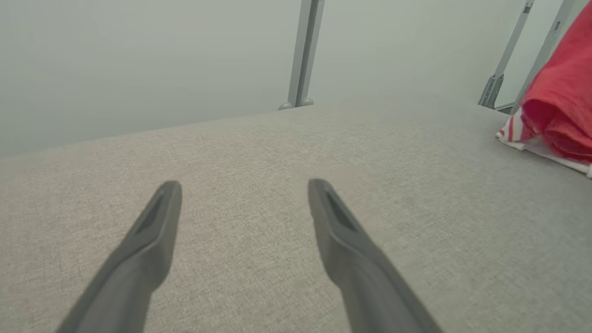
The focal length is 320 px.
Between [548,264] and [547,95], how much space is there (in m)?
0.216

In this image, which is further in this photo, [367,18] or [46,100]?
[367,18]

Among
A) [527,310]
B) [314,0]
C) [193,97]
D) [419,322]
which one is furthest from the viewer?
[314,0]

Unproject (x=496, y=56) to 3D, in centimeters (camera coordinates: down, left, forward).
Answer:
(-40.9, -74.0, 128.1)

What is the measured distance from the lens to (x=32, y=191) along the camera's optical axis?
203 mm

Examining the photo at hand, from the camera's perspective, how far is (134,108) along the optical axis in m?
0.559

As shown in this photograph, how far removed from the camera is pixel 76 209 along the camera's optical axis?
0.193 metres

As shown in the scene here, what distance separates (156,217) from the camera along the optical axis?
0.260 ft

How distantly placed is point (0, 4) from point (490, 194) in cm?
61.9

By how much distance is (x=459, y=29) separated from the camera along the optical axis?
105.2cm

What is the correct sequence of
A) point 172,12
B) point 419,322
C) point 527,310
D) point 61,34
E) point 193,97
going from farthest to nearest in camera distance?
1. point 193,97
2. point 172,12
3. point 61,34
4. point 527,310
5. point 419,322

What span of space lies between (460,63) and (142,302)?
1.296 metres

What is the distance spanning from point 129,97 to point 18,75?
169 millimetres

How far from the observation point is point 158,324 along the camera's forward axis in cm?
14.0

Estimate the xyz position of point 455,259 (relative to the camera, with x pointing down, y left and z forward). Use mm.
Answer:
(57, -97, 210)

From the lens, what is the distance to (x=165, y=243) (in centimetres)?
7.6

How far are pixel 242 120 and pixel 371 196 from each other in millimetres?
170

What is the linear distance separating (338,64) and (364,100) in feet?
1.270

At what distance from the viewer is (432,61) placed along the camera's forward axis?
3.448 feet

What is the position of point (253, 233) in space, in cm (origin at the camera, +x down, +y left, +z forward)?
(4.2, 2.6, 19.9)

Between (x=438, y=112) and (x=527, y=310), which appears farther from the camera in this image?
(x=438, y=112)

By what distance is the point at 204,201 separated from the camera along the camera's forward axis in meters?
0.218

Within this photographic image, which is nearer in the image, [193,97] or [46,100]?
[46,100]
